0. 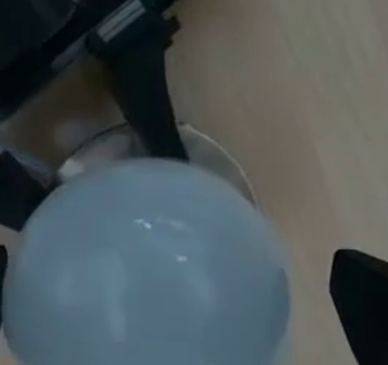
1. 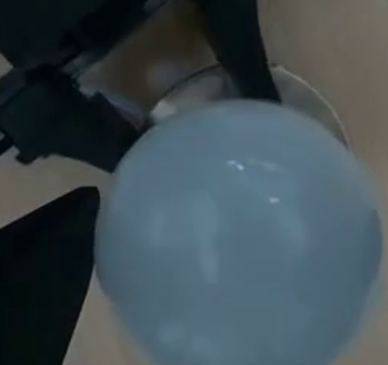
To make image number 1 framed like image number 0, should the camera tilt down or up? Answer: Up.
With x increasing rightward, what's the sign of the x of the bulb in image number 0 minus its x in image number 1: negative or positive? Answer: Negative.
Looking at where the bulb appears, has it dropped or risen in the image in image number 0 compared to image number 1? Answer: Dropped.
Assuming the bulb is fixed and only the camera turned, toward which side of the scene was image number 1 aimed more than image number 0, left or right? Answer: Left.
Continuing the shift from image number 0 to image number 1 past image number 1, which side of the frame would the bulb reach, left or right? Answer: Right.
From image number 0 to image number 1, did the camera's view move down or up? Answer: Down.
